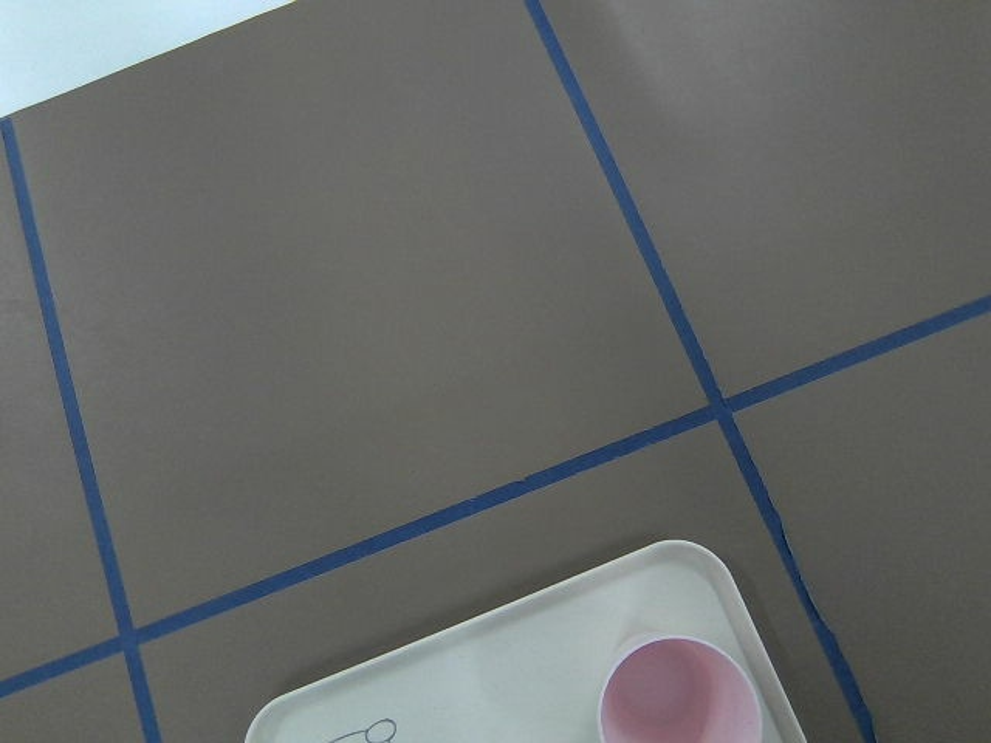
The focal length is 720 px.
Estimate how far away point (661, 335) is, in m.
0.466
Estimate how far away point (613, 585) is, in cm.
43.4
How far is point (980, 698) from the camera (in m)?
0.406
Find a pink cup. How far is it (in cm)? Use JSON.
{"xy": [675, 689], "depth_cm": 41.8}
